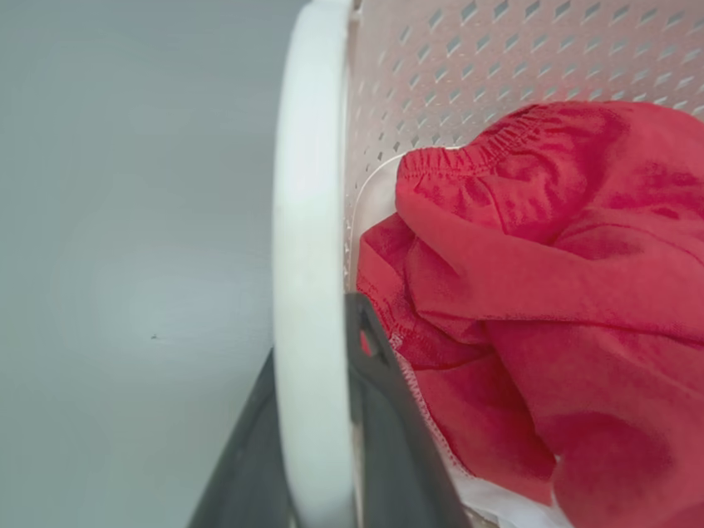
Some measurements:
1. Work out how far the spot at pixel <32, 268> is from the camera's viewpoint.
205 mm.
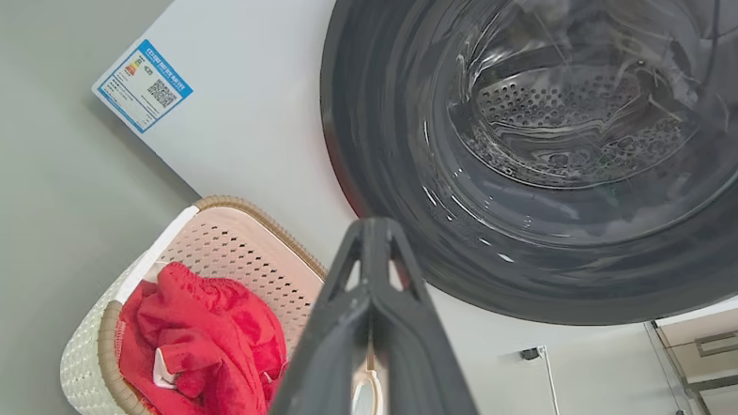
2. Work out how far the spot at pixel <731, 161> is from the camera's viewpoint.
416 mm.
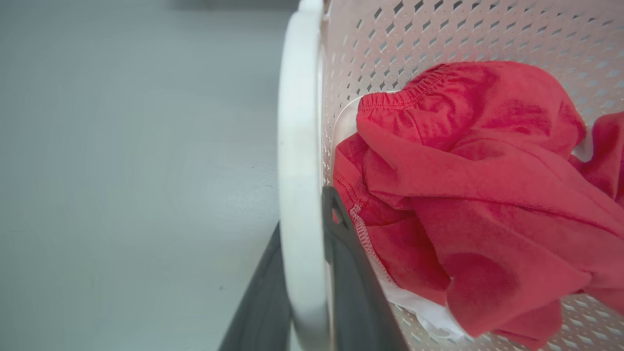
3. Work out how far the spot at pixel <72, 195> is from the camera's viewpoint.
208 mm.
